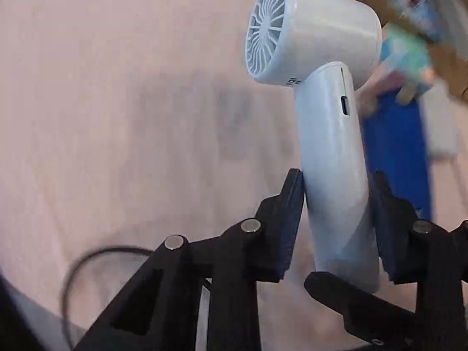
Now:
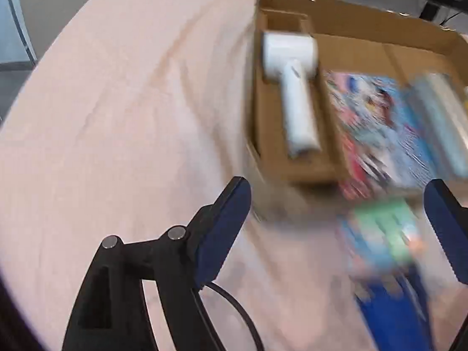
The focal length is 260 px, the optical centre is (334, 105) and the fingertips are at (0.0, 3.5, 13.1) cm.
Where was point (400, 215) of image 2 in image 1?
[419, 48]
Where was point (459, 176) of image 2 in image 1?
[461, 59]
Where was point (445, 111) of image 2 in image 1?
[460, 22]
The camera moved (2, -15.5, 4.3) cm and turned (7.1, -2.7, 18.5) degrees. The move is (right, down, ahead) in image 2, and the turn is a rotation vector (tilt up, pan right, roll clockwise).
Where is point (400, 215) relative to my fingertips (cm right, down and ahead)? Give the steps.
In image 1: (419, 48)
Lens distortion: too large to triangulate
Depth by eye ≈ 21.4 cm
Right of the camera ≈ 5.9 cm
Down from the camera ≈ 9.9 cm
From the fingertips = (right, down, depth) − fingertips = (5.9, 9.9, 21.4) − (0.0, 3.5, 13.1) = (5.9, 6.4, 8.3) cm
Between the fingers? no
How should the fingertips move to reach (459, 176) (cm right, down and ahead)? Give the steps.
In image 1: (461, 59)
Lens distortion: too large to triangulate
Depth by eye ≈ 28.0 cm
Right of the camera ≈ 15.2 cm
Down from the camera ≈ 8.7 cm
From the fingertips = (right, down, depth) − fingertips = (15.2, 8.7, 28.0) − (0.0, 3.5, 13.1) = (15.2, 5.2, 14.9) cm
Between the fingers? no
